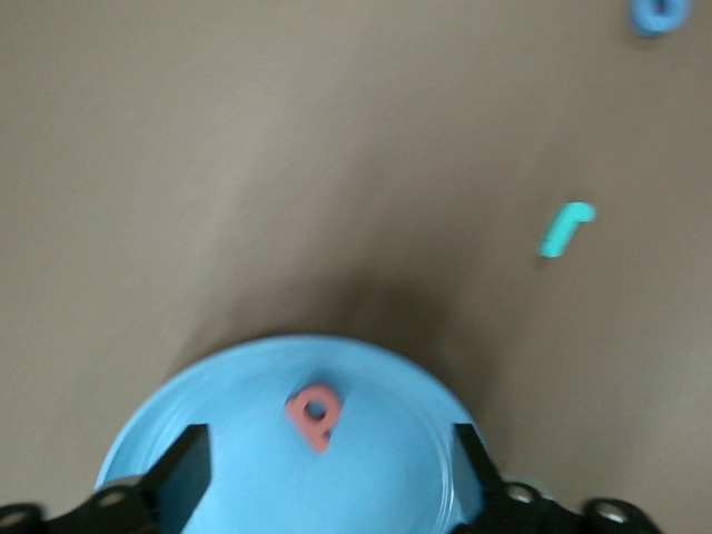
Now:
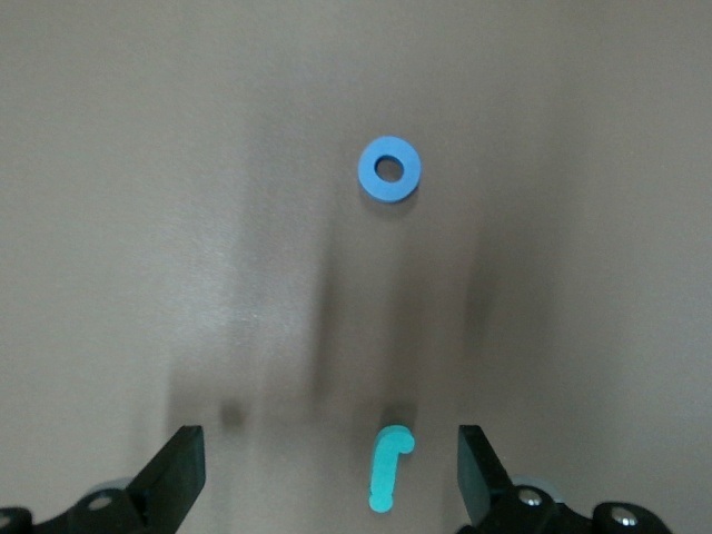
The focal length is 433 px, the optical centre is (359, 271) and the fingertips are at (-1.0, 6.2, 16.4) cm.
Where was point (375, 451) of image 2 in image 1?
[556, 216]
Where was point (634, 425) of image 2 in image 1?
out of view
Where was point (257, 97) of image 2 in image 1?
out of view
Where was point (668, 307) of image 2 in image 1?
out of view
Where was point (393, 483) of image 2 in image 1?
[566, 239]
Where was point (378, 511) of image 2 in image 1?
[544, 256]
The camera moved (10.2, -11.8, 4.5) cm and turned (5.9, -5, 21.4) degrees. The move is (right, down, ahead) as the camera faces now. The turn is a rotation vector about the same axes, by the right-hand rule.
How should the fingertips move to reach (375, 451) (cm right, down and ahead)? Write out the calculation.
Match in image 1: (556, 216)
Lens distortion: small
With the camera's turn undone = (556, 216) rotated by (-5.9, 5, -21.4) degrees = (572, 182)
Parallax in y = 182 - 451 = -269 px
Pixels from centre = 182 - 271 = -89 px
Depth = (focal length * move down - pixels from centre * move ahead) / parallax = (433 * (-11.8) - (-89) * 4.5) / (-269) = (-5109.4 - (-400.5)) / (-269) = -4708.9 / (-269) = 17.5 cm
Right of the camera = (x - centre x) * depth / focal length = (375 - 359) * 17.5 / 433 = 0.6 cm
Down from the camera = (y - centre y) * depth / focal length = (451 - 271) * 17.5 / 433 = 7.3 cm
From the fingertips = (right, down, depth) - fingertips = (0.6, 7.3, 17.5) - (-1.0, 6.2, 16.4) = (1.6, 1.1, 1.1) cm
Would closing now pinch that exact spot? maybe
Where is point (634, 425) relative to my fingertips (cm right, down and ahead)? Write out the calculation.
Match in image 1: out of view, so can't triangulate
Depth by eye: about 18.0 cm
Right of the camera: about 11.6 cm
Down from the camera: about 6.5 cm
From the fingertips = (right, down, depth) - fingertips = (11.6, 6.5, 18.0) - (-1.0, 6.2, 16.4) = (12.6, 0.3, 1.6) cm
Would closing now pinch that exact spot? no
